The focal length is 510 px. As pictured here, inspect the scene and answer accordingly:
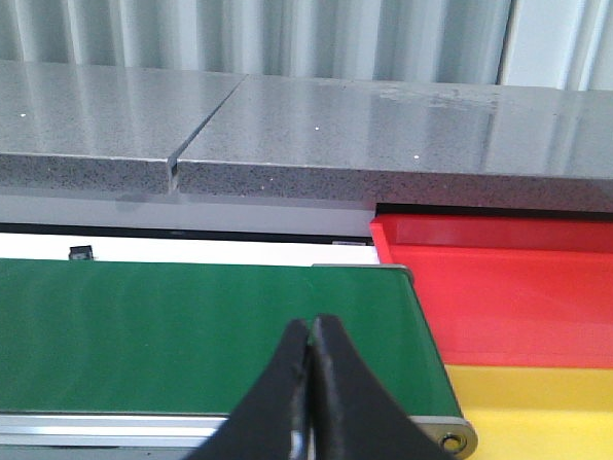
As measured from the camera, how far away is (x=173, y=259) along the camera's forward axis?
1.707 feet

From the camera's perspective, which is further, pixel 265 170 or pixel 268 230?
pixel 268 230

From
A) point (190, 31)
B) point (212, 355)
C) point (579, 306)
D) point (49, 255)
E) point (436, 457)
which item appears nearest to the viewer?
point (436, 457)

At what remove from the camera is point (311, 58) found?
0.978 m

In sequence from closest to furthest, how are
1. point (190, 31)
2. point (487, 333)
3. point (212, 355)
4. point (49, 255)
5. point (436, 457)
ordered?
1. point (436, 457)
2. point (212, 355)
3. point (487, 333)
4. point (49, 255)
5. point (190, 31)

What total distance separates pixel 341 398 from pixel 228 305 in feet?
0.846

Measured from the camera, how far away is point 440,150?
1.910ft

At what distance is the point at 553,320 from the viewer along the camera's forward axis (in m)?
0.444

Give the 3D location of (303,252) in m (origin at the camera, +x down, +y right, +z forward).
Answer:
(0.024, -0.003, 0.546)

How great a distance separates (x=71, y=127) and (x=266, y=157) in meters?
0.250

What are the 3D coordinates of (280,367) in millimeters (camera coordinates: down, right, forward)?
(24, -5, 90)

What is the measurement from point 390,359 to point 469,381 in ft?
0.275

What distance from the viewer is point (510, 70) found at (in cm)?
96.6

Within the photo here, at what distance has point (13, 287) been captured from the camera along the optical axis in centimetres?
34.0

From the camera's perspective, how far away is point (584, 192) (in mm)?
527

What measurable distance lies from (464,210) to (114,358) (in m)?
0.398

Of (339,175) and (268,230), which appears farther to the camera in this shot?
(268,230)

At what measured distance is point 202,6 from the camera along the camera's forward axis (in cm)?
95.1

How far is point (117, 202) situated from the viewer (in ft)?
1.805

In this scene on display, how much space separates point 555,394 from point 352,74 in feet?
2.545

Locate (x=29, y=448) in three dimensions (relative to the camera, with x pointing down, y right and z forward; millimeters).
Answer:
(103, -131, 245)

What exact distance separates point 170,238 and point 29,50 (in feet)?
2.198

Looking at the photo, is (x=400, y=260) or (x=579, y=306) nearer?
(x=579, y=306)
